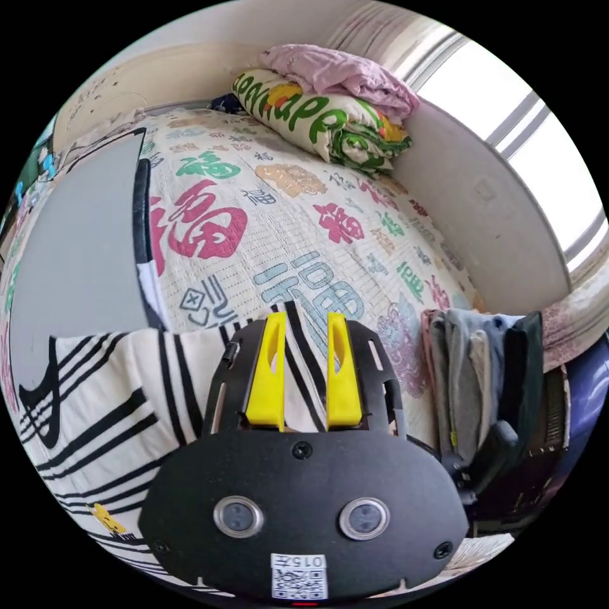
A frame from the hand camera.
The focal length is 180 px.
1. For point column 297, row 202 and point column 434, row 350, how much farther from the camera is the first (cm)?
8.1
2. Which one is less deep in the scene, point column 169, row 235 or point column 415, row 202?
point column 169, row 235
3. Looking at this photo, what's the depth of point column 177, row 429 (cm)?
13.4
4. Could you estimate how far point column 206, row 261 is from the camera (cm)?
24.0
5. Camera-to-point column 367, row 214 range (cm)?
51.4
